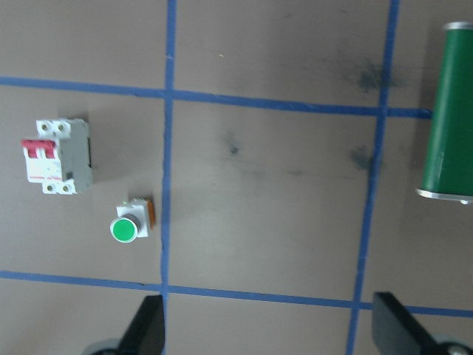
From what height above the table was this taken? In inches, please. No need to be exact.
about 16 inches
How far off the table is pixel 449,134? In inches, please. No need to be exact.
about 3 inches
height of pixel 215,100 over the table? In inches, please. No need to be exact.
about 0 inches
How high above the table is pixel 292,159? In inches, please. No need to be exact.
about 0 inches
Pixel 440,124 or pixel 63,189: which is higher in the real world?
pixel 440,124
